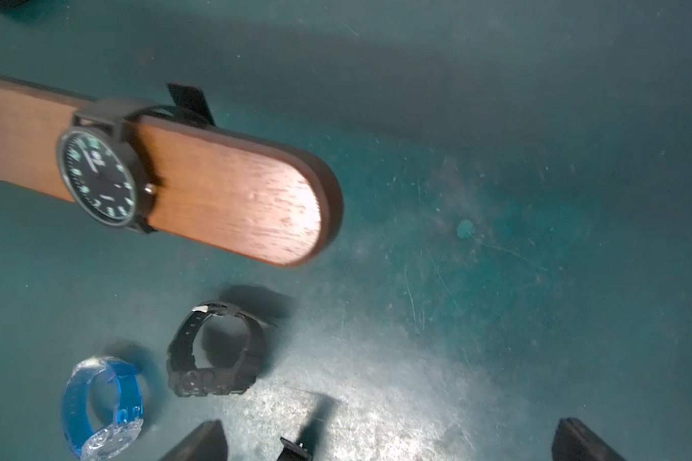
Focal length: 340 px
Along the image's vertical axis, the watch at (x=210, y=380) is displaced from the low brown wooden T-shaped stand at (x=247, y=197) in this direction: down.
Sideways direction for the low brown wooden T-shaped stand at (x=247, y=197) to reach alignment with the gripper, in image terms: right.
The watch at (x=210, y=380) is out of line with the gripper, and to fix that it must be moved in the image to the right.
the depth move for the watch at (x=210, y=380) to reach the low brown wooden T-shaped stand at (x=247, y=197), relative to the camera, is closer
